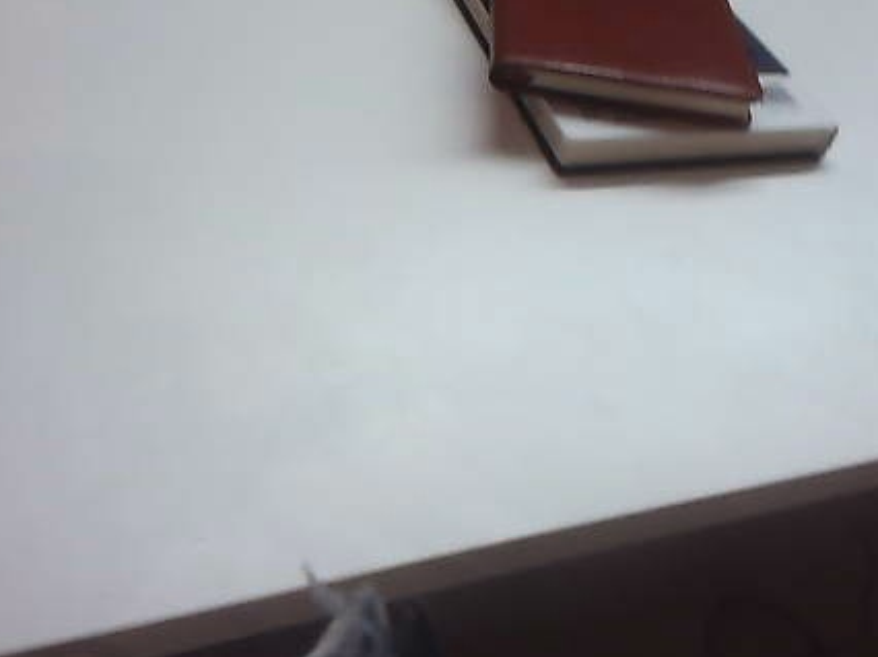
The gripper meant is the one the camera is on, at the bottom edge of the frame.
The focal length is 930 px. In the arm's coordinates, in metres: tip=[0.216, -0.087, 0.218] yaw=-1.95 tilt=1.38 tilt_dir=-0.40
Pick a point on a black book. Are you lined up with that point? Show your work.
Black book: pixel (679, 132)
Going straight down, the gripper lands: below the image
Offset right in the image ≈ 0.134 m
Offset up in the image ≈ 0.384 m
Image right, in the arm's axes = (cos(yaw), sin(yaw)) = (cos(-1.95), sin(-1.95)) = (-0.370, -0.929)
Image up, in the arm's axes = (-sin(yaw), cos(yaw)) = (0.929, -0.370)
Move = offset right · image right + offset up · image up = 0.134 · (-0.370, -0.929) + 0.384 · (0.929, -0.370) = (0.307, -0.267) m
New position = tip + move = (0.216, -0.087) + (0.307, -0.267) = (0.523, -0.354) m
Distance to move = √(0.307² + (-0.267)²) = 0.407 m
Lined up (within 0.02 m)? 0.407 ≥ 0.02, so no
